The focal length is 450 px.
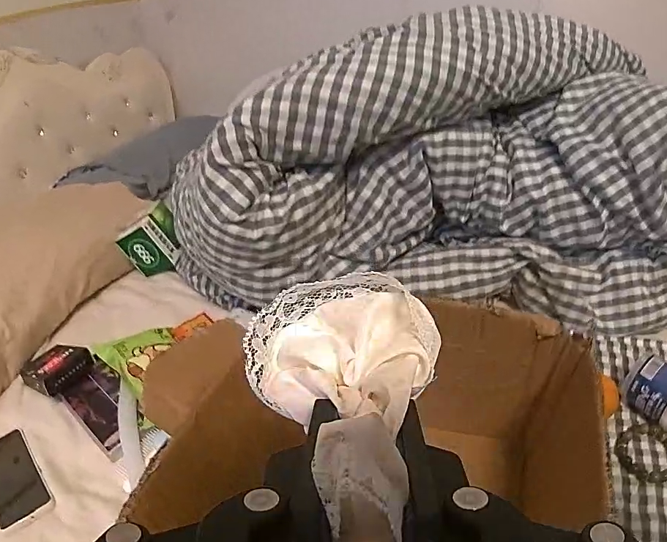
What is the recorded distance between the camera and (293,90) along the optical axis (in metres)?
0.429

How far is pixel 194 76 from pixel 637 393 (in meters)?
1.607

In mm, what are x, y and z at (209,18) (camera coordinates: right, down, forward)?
(-438, -874, 1353)

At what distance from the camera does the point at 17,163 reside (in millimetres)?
932

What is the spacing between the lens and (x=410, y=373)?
0.116m

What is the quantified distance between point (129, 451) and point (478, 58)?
1.829 ft

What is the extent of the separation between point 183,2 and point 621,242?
1544mm

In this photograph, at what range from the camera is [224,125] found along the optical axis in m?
0.426

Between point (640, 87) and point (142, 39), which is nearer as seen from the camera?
point (640, 87)

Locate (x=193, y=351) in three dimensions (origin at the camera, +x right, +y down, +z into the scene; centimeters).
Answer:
(-9.5, 5.3, 29.3)

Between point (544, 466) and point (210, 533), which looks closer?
point (210, 533)

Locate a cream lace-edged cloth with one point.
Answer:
(351, 348)

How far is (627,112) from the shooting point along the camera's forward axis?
1.370 ft

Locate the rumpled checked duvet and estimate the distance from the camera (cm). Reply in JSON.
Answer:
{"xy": [490, 179], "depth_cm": 52.5}

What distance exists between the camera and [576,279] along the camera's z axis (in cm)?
51.0

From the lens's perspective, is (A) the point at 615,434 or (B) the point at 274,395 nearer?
(B) the point at 274,395

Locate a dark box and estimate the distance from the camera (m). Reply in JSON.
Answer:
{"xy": [77, 392], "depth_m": 0.475}

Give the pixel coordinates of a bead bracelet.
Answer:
(648, 454)

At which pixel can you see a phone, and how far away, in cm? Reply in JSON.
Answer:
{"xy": [15, 480], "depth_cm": 37.4}

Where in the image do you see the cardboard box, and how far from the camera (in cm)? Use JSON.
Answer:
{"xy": [534, 384], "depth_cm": 34.8}

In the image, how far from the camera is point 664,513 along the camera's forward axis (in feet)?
0.926

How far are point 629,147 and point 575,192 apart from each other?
3.55 inches

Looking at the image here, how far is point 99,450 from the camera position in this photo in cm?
41.7
